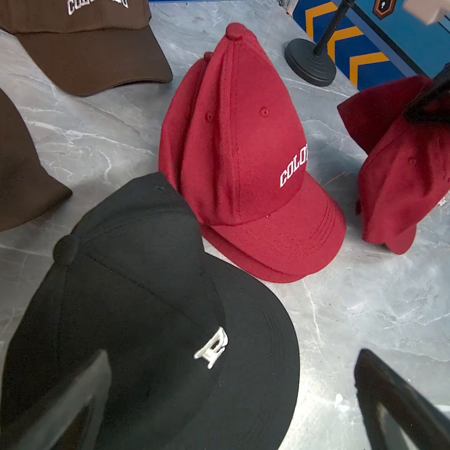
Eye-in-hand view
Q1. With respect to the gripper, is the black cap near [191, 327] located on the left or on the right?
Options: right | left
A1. left

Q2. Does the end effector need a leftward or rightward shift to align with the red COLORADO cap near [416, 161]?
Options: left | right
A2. right

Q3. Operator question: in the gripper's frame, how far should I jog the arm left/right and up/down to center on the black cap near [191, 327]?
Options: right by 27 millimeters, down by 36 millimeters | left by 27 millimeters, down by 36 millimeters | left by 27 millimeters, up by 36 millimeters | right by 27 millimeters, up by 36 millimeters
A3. left by 27 millimeters, down by 36 millimeters

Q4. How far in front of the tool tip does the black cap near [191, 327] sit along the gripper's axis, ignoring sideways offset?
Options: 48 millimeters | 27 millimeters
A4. 48 millimeters

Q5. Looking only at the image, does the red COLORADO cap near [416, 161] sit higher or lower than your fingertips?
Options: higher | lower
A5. higher

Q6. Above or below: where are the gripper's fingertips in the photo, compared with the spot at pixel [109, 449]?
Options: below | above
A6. above

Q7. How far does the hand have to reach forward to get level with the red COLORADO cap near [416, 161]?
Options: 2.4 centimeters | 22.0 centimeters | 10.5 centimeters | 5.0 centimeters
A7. 22.0 centimeters

